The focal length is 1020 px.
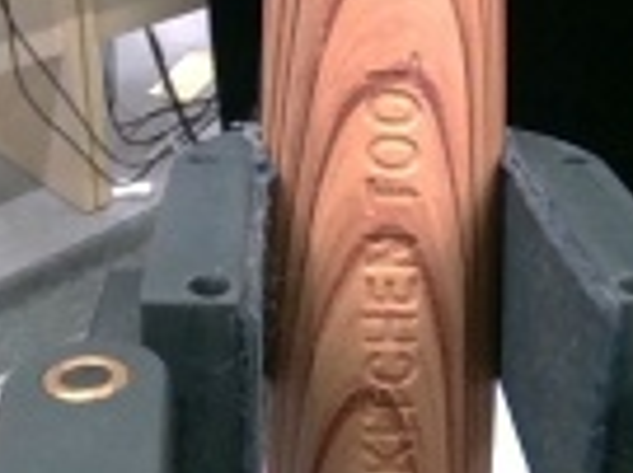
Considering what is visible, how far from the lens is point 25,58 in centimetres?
160.7

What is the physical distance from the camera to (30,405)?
2.65 inches

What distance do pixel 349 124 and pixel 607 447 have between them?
0.036 meters

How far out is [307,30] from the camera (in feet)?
0.313

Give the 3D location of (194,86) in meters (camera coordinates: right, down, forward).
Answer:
(-0.256, -0.315, 2.104)

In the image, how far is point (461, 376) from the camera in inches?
3.97

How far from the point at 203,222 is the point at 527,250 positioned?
1.16 inches

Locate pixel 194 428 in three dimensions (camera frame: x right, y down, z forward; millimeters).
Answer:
(-9, 15, 79)

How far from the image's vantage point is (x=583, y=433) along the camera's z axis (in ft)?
0.271

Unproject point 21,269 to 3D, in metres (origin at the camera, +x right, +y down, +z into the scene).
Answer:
(-0.496, 0.053, 1.694)

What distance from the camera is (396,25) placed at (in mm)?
94

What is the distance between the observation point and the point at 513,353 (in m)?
0.099

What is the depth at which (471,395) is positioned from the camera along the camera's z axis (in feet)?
0.337

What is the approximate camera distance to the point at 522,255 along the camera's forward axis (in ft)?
0.310
